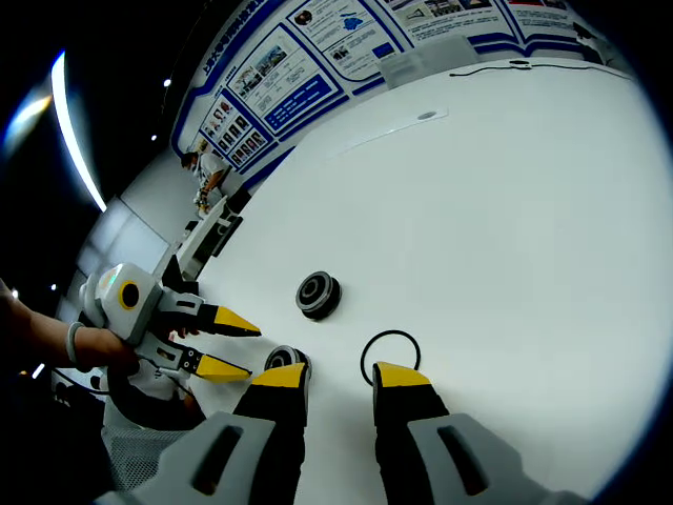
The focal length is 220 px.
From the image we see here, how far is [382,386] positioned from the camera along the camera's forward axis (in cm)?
8.3

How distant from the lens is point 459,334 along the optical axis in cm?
11.9

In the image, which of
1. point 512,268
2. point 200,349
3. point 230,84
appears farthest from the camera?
point 230,84

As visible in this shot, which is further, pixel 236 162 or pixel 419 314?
pixel 236 162

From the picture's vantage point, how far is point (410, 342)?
136 mm

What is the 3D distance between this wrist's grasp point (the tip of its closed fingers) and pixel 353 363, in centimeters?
2.9

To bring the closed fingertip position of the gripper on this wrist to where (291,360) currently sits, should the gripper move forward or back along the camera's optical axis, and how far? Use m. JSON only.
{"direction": "forward", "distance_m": 0.036}

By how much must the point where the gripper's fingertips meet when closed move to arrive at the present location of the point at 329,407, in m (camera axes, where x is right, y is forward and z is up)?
(-0.012, 0.011, -0.045)

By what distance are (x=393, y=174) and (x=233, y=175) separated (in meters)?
2.300

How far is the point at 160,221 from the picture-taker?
3026mm

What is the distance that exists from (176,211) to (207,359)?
4384mm

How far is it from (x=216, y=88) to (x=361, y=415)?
10.766 ft

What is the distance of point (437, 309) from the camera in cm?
13.8

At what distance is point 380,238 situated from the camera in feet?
0.712

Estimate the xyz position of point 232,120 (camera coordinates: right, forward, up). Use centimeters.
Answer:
(-143.1, 227.0, 186.7)

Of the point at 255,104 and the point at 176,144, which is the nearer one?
the point at 255,104

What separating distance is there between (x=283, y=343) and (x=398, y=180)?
23.3cm

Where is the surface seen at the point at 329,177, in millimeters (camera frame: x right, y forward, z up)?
(-21, 409, 162)

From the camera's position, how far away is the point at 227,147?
2.721 m

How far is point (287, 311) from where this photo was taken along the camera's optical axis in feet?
0.768

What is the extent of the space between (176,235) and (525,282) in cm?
451.3

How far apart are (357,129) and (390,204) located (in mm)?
428

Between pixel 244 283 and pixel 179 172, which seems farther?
pixel 179 172

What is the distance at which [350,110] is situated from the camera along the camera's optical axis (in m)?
0.849

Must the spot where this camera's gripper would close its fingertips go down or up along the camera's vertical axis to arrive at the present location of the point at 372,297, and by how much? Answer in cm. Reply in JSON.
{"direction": "up", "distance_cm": 3.2}

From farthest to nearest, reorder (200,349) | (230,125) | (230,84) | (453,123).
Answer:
(230,125), (230,84), (200,349), (453,123)

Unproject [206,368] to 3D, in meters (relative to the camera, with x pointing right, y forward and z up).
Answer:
(-0.116, 0.151, -0.094)
